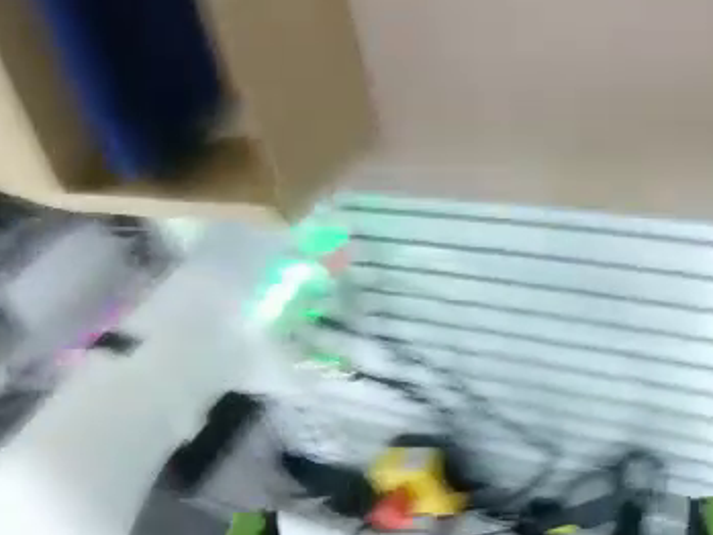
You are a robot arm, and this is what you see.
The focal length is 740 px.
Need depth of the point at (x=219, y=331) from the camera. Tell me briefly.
From the lens, the point at (x=219, y=331) is about 62.2 cm away.
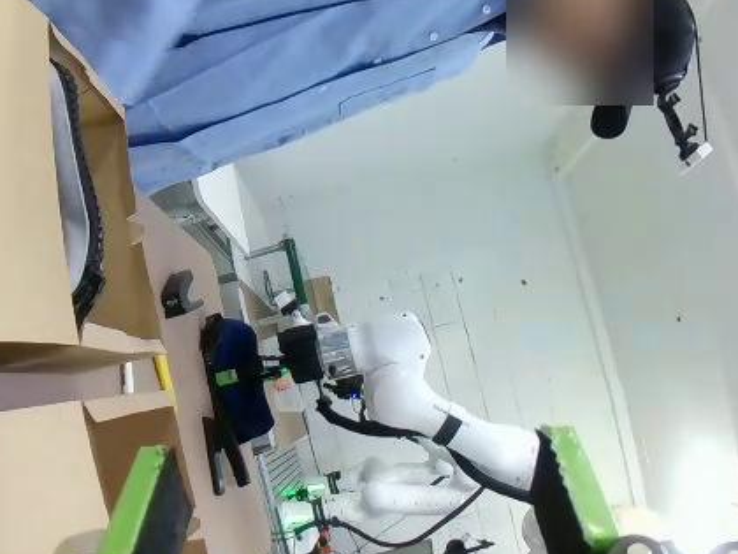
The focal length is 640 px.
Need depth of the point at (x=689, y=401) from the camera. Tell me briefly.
From the lens, the point at (x=689, y=401) is about 264.5 cm away.
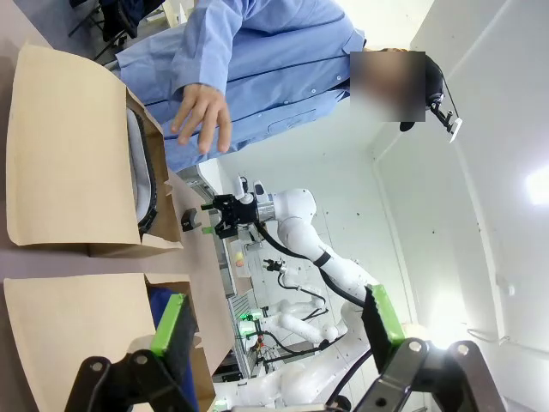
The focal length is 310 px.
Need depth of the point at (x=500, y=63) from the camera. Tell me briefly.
From the lens, the point at (x=500, y=63) is about 136.8 cm away.
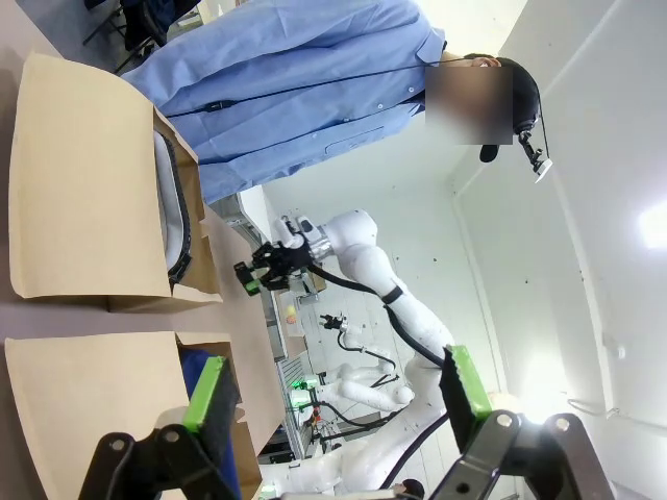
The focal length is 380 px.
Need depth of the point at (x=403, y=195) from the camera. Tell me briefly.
From the lens, the point at (x=403, y=195) is about 369.6 cm away.
